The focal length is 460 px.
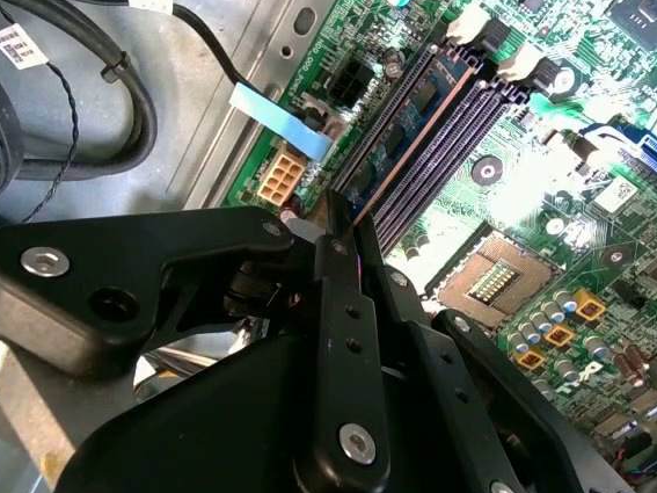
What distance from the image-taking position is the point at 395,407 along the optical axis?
8.2cm

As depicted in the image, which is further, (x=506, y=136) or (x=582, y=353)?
(x=582, y=353)

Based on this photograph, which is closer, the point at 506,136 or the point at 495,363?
the point at 495,363

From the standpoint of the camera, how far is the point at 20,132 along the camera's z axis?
0.151 meters

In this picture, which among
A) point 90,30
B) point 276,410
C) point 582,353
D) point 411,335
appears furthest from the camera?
point 582,353

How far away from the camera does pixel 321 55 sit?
0.150m

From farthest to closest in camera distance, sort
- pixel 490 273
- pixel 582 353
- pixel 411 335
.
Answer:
pixel 582 353 → pixel 490 273 → pixel 411 335

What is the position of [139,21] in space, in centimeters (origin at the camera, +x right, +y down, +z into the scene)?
(-6.6, -7.8, 15.6)

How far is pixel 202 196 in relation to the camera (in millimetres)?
188

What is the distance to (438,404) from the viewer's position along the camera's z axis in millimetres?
78

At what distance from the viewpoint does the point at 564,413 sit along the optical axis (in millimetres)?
253

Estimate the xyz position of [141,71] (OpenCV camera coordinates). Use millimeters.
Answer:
(-68, -64, 165)

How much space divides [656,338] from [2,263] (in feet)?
0.867

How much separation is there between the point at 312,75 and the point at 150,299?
106 mm

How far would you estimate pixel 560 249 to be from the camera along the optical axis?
0.638ft

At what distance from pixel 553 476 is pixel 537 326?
13.6 cm

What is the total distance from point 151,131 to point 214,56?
0.037m

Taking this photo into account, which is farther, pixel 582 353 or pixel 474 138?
pixel 582 353

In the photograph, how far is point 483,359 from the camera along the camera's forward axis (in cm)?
10.7

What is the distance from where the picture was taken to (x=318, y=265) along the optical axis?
11.1 cm

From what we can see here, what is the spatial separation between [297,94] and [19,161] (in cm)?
9.9

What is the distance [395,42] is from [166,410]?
13.1 centimetres

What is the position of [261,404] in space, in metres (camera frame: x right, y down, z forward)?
(-0.010, 0.024, 0.072)
